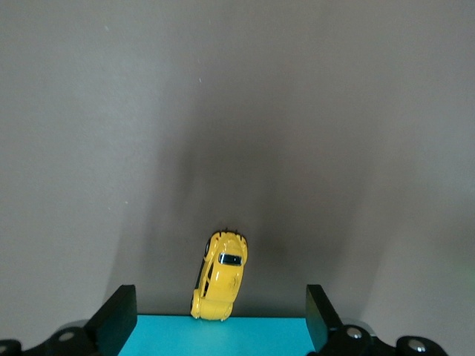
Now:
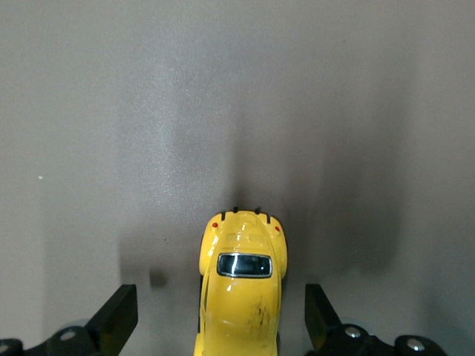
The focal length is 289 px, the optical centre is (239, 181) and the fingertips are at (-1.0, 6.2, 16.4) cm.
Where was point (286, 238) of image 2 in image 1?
[248, 247]
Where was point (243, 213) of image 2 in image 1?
[230, 233]
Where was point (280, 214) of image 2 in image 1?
[247, 236]
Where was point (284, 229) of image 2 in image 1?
[247, 243]
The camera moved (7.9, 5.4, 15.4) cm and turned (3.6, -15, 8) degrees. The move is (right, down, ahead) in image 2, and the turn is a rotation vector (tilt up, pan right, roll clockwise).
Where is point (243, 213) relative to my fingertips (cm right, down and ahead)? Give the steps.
Same point in image 1: (230, 233)
Lens distortion: small
With the camera's turn undone = (230, 233) rotated by (-3.6, 15, -8) degrees = (316, 249)
Shift in x = 316 - 243 = 73 px
Pixels from centre = 316 - 239 = 77 px
Depth = (focal length * move right - pixels from centre * move ahead) / shift = (289 * 7.9 - 77 * 15.4) / 73 = (2283.1 - 1185.8) / 73 = 1097.3 / 73 = 15.0 cm
Right of the camera = (x - centre x) * depth / focal length = (243 - 239) * 15.0 / 289 = 0.2 cm
Down from the camera = (y - centre y) * depth / focal length = (213 - 181) * 15.0 / 289 = 1.7 cm
Offset = (right, down, depth) - fingertips = (0.2, 1.7, 15.0) - (-1.0, 6.2, 16.4) = (1.2, -4.5, -1.4) cm
Would closing now pinch that exact spot? no
